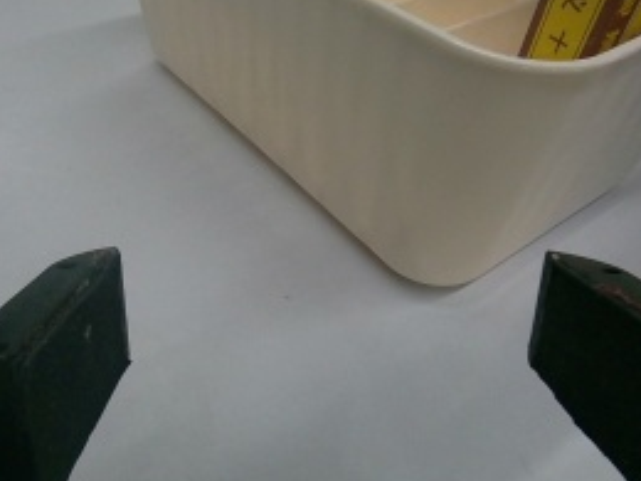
Which of the surface at (195, 23) and the surface at (193, 361) is at the front, depth-wise? Answer in a sentence. The surface at (193, 361) is closer to the camera.
How far into the scene is the surface at (181, 314), counting from the camera? Tell me briefly. Roughly 23.5 cm.
Given the surface at (551, 247) and the surface at (237, 467), return the one farther from the camera. Answer in a sentence. The surface at (551, 247) sits farther back.
So how far away from us is the surface at (75, 334) in this picture? Tell me briefly. Depth: 7.6 cm.
what depth is the surface at (336, 430) at
Tell me briefly. 20.8 cm.
What's the 3D distance the surface at (75, 334) to the surface at (193, 361)? Answer in a sentence. I get 15.0 cm.
